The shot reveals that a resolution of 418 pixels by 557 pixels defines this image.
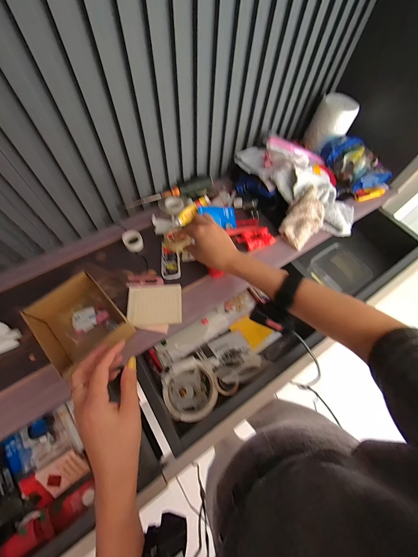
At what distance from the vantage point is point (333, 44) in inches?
18.66

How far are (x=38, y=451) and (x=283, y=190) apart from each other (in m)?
0.70

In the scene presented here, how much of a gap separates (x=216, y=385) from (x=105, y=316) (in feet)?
0.80

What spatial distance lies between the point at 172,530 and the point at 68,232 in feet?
4.37

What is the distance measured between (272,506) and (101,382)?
9.95 inches

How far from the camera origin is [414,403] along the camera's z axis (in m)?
0.22

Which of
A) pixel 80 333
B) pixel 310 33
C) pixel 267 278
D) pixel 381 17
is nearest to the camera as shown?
pixel 267 278

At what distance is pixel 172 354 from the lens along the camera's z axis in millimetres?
482

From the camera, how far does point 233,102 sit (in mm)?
448

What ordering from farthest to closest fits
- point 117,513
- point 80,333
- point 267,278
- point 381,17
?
point 381,17
point 80,333
point 267,278
point 117,513

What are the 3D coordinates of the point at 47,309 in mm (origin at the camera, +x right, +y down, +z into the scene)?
(-269, 51, 372)

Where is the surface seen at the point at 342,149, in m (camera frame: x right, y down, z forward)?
(0.325, -0.314, 0.543)

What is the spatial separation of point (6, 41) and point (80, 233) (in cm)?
76.7

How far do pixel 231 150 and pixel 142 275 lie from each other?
36.8 centimetres

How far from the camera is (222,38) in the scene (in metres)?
0.35

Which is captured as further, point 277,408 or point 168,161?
point 277,408

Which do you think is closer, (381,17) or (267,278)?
(267,278)

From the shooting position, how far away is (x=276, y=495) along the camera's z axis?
0.913 feet

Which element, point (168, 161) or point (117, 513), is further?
point (168, 161)

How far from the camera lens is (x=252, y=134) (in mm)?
540

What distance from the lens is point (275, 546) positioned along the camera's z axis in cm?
23.3

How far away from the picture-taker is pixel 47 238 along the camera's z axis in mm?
1226

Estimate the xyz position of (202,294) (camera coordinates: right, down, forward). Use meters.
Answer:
(-0.013, 0.033, 0.465)
